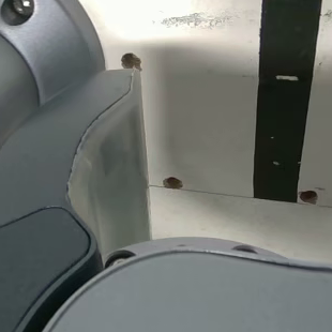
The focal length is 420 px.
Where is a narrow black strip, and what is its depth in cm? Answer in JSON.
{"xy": [293, 26], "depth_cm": 14.9}
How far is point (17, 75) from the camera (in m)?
0.161
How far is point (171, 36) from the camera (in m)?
0.165
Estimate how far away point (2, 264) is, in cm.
6.6
